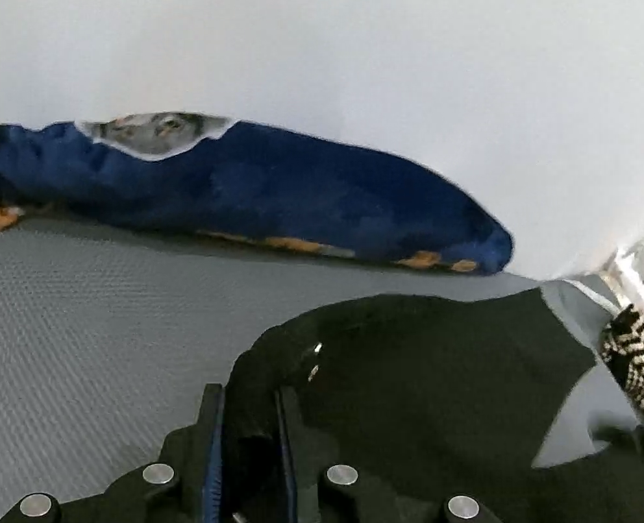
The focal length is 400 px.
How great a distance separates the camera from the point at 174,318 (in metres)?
0.29

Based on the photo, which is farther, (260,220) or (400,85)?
(400,85)

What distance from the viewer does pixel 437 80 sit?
47.5 centimetres

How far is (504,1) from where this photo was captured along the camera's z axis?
43.1 centimetres

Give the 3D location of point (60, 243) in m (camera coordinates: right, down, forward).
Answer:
(-0.222, -0.020, 0.290)

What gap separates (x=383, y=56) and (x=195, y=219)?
297 mm

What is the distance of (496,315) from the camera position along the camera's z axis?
51.9 cm

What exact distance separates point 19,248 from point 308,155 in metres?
0.28

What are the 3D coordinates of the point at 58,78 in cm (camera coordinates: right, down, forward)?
(-25.6, -19.6, 31.1)

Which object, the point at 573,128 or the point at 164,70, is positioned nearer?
the point at 164,70

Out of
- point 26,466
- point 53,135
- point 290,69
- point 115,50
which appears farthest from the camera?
point 290,69

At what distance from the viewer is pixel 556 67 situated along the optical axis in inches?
20.81

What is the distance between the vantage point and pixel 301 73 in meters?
0.41

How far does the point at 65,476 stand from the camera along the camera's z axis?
15.7 cm

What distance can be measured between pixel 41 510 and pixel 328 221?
14.40 inches

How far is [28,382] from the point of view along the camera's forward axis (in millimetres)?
187

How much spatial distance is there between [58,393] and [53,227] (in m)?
0.18

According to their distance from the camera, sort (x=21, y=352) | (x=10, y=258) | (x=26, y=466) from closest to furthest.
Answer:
1. (x=26, y=466)
2. (x=21, y=352)
3. (x=10, y=258)

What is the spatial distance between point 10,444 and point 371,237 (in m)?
0.38

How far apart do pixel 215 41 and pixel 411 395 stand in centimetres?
38.1

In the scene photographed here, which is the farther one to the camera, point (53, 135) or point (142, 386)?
point (53, 135)

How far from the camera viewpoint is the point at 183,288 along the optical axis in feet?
1.03

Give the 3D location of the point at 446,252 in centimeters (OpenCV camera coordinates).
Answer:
(16.5, -1.4, 51.2)
